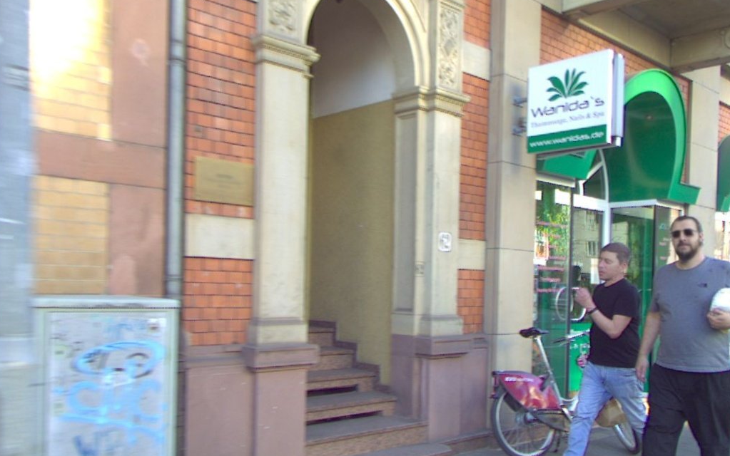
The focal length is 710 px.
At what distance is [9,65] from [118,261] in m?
2.39

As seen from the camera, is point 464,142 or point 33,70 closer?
point 33,70

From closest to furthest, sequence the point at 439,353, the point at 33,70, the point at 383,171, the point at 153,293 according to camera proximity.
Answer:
the point at 33,70 → the point at 153,293 → the point at 439,353 → the point at 383,171

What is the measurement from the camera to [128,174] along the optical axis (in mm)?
3946

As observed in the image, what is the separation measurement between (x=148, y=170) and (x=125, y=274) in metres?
0.59

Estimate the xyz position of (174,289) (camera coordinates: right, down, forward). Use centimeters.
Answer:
(-112, 35, 408)

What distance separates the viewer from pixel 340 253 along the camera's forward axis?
6.44 metres

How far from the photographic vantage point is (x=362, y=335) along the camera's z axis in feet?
20.3

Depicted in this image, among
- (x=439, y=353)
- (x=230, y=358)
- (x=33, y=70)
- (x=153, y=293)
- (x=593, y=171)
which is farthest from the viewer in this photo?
(x=593, y=171)

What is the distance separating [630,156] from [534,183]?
1914mm

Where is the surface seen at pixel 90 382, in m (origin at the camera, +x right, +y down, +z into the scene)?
(-1.33, 0.71, 3.28)

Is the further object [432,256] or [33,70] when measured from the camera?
[432,256]

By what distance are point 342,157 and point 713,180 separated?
5.58 meters

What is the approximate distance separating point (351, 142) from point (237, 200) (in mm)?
2140

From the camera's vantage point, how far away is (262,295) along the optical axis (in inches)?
177

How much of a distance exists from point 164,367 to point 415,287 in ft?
8.47

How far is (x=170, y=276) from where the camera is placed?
4.06 metres

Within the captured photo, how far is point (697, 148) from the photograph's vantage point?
9248 mm

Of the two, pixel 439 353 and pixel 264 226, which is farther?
pixel 439 353

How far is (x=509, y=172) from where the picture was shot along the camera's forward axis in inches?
251

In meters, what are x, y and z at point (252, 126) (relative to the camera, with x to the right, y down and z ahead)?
(-0.73, -0.63, 4.59)

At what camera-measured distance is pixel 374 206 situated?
616cm

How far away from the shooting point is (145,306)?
3530 mm
